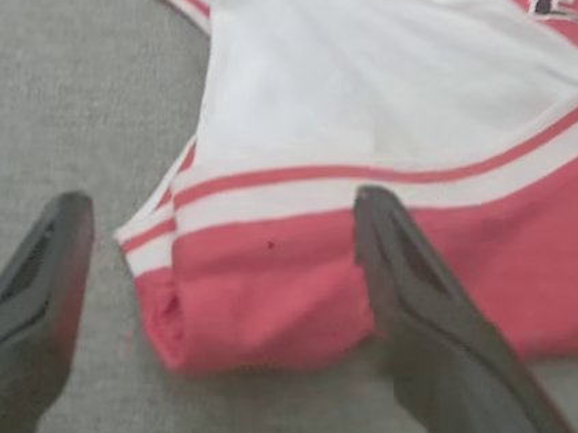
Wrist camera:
1. In this image, is pixel (377, 224) over 20 cm away from the camera? Return JSON.
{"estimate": false}
2. Depth ordering question: pixel (280, 398) in front of pixel (472, 425) relative to the camera? Return JSON.
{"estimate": false}
3. Which is at a greater distance from the camera, pixel (469, 152) or pixel (264, 385)? Return JSON.
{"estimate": "pixel (469, 152)"}
4. Kindly provide the distance between pixel (472, 425) and pixel (377, 224). Measure in centimeters. Return JSON.
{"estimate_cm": 3.3}
5. Estimate the camera's range to pixel (207, 201). Measure in centimeters. Return JSON.
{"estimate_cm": 14.6}
6. Depth reading at pixel (319, 346) in centimeters? Return JSON.
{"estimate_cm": 14.2}
7. Length of the straight line joining pixel (469, 152) and pixel (319, 346) in centimeters? Return JSON.
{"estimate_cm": 8.1}
